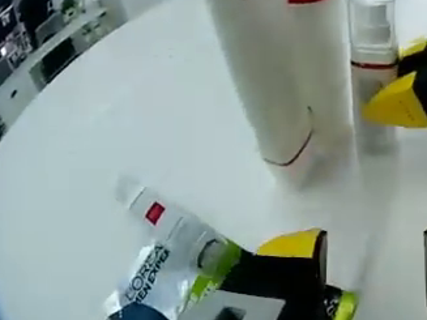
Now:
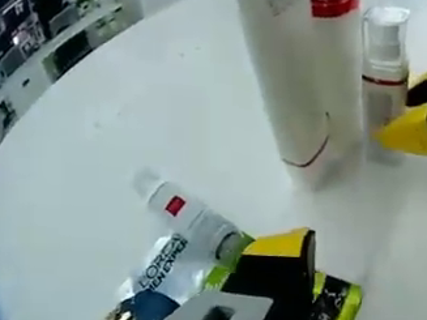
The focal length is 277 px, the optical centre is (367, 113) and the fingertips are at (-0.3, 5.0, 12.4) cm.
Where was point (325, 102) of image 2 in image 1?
[307, 95]
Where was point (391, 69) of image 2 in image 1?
[381, 52]
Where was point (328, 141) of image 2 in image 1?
[311, 137]
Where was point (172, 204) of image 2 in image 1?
[152, 211]
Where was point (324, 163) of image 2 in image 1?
[308, 161]
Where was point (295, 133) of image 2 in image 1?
[275, 128]
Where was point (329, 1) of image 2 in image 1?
out of view
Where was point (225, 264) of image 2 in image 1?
[208, 273]
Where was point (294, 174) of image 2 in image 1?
[277, 174]
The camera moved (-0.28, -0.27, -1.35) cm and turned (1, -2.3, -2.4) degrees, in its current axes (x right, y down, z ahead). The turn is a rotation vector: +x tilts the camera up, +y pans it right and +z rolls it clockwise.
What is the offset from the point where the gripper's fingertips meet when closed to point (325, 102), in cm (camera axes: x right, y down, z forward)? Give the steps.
Same point in image 1: (307, 95)
Lens distortion: small
With the camera's turn undone = (307, 95) rotated by (-1, 2.3, 2.4) degrees = (319, 98)
Parallax in x = 319 - 325 = -6 px, too small to triangulate
Depth by eye: about 19.7 cm
Right of the camera = (x - centre x) * depth / focal length = (325 - 367) * 19.7 / 277 = -3.0 cm
Down from the camera = (y - centre y) * depth / focal length = (102 - 113) * 19.7 / 277 = -0.8 cm
From the fingertips = (right, down, depth) - fingertips = (-3.0, -0.8, 19.7) - (-0.3, 5.0, 12.4) = (-2.7, -5.8, 7.3) cm
Between the fingers? no
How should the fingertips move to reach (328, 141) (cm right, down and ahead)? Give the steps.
Same point in image 1: (311, 137)
Lens distortion: small
With the camera's turn undone = (311, 137) rotated by (-1, 2.3, 2.4) degrees = (321, 140)
Parallax in x = 321 - 328 = -7 px, too small to triangulate
Depth by eye: about 20.8 cm
Right of the camera = (x - centre x) * depth / focal length = (328 - 367) * 20.8 / 277 = -2.9 cm
Down from the camera = (y - centre y) * depth / focal length = (141 - 113) * 20.8 / 277 = 2.1 cm
From the fingertips = (right, down, depth) - fingertips = (-2.9, 2.1, 20.8) - (-0.3, 5.0, 12.4) = (-2.6, -2.9, 8.4) cm
Between the fingers? no
